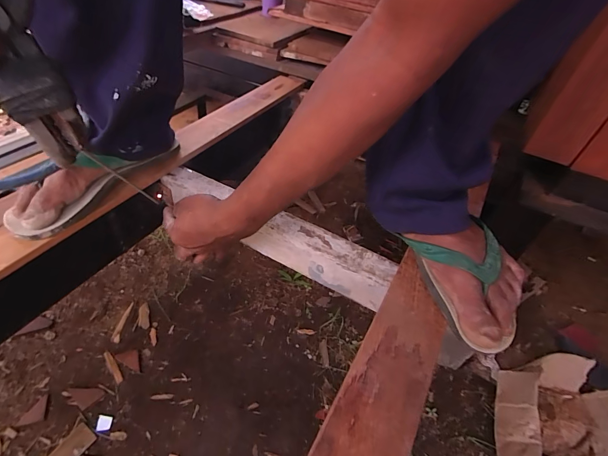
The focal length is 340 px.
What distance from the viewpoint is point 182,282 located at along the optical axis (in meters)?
1.169

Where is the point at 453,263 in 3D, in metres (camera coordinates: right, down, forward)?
(0.146, 0.035, 0.355)

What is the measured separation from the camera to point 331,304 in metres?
1.206

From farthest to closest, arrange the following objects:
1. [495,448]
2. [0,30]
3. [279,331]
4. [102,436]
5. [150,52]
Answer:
[279,331] > [495,448] > [102,436] > [150,52] > [0,30]

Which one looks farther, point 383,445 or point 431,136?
point 431,136

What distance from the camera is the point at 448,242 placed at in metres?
0.368

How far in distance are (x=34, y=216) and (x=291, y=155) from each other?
0.291 m

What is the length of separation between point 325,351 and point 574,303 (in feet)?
3.006

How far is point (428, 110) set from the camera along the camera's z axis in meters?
0.318

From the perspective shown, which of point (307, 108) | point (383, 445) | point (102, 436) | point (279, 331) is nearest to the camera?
point (383, 445)

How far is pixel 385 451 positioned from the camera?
10.37 inches

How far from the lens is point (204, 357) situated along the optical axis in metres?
1.006

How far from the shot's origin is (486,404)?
101.0cm

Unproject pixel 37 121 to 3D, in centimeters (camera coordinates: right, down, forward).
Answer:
(-17.7, -7.1, 21.0)

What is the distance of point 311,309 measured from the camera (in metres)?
1.176

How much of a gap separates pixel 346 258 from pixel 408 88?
0.211 meters

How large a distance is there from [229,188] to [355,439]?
0.341 meters

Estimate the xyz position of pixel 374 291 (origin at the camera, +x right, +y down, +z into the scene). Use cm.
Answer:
(8.0, 7.4, 40.9)

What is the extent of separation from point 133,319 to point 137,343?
0.091m

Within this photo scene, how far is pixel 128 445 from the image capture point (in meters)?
0.809

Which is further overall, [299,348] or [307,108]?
[299,348]

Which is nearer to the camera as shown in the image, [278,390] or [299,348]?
[278,390]

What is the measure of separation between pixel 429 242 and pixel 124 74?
0.365 metres
